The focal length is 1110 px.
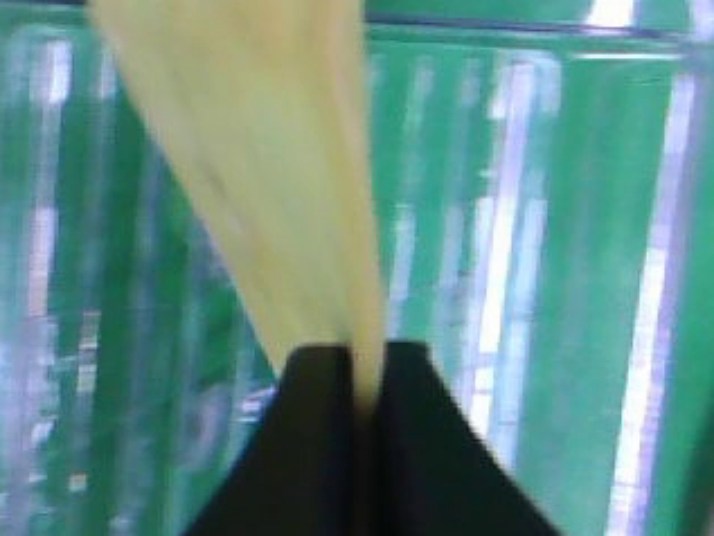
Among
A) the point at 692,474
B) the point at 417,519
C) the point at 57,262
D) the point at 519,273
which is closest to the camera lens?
the point at 417,519

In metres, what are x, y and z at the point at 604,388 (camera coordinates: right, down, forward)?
(0.058, 0.028, 0.265)

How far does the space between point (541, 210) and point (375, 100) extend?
4.7cm

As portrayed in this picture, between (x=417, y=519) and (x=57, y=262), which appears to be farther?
(x=57, y=262)

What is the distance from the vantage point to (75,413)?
236 millimetres

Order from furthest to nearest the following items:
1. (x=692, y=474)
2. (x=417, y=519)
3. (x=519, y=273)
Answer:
(x=692, y=474) → (x=519, y=273) → (x=417, y=519)

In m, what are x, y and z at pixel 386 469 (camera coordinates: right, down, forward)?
(0.002, 0.017, 0.096)

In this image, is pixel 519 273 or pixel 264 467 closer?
pixel 264 467

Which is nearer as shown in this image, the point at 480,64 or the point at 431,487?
the point at 431,487

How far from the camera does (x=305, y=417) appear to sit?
0.101 meters

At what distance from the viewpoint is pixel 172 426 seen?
0.795ft

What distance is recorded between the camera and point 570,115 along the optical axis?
0.800ft

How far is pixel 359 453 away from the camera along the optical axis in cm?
10.6

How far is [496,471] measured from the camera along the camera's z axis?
0.093 metres

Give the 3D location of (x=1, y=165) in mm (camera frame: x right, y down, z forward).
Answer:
(-70, -20, 219)

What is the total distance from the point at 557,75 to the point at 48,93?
0.354ft

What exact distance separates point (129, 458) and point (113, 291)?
3.7cm

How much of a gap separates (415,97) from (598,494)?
0.349 ft

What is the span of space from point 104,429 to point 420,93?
9.7 cm

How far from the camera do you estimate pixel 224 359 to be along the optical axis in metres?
0.241

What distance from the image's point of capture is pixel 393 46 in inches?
9.05

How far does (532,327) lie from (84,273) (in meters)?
0.100

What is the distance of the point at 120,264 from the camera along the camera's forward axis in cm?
23.0
